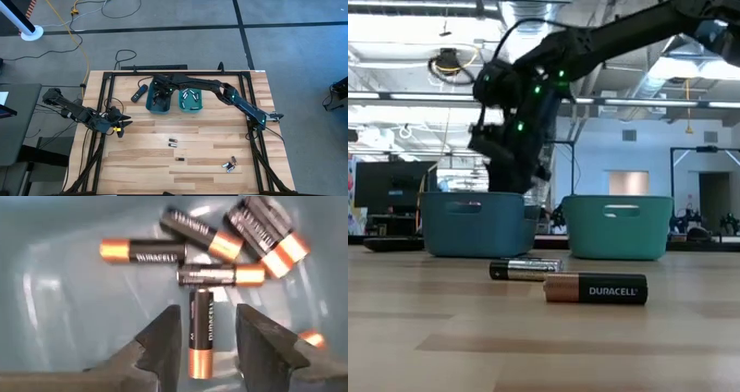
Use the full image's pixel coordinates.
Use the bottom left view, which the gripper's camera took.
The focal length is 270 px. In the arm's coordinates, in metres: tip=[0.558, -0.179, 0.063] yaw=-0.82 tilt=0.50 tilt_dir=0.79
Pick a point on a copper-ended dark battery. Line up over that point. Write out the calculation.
Copper-ended dark battery: at (200, 331)
Where the gripper would land: (200, 315)
Gap right in the image ≈ 0.000 m
Gap up in the image ≈ -0.008 m
Image right, in the arm's axes = (cos(yaw), sin(yaw)) = (cos(-0.82), sin(-0.82)) = (0.682, -0.731)
Image up, in the arm's axes = (-sin(yaw), cos(yaw)) = (0.731, 0.682)
Move = gap right · image right + gap up · image up = 0.000 · (0.682, -0.731) + (-0.008) · (0.731, 0.682) = (-0.006, -0.005) m
Goal = tip + move = (0.558, -0.179) + (-0.006, -0.005) = (0.552, -0.184) m
Distance to move = √((-0.006)² + (-0.005)²) = 0.008 m
Lined up before moving (within 0.02 m)? 0.008 < 0.02, so yes
